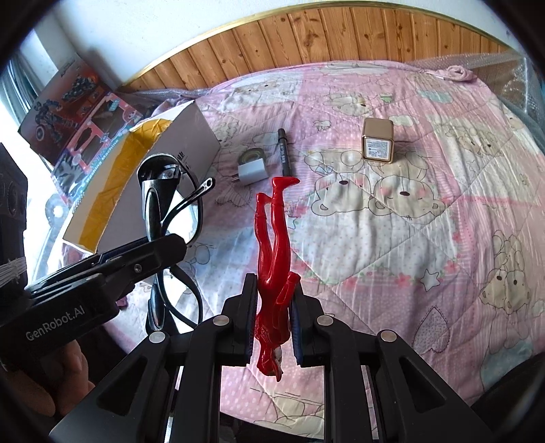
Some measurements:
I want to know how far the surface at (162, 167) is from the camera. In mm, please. 127 mm
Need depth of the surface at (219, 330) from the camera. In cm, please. 7.2 cm
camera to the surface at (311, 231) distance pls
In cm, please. 24.8 cm
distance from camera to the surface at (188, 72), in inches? 23.3 in
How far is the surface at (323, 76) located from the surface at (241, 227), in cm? 50.2 cm
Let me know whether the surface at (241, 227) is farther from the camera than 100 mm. yes
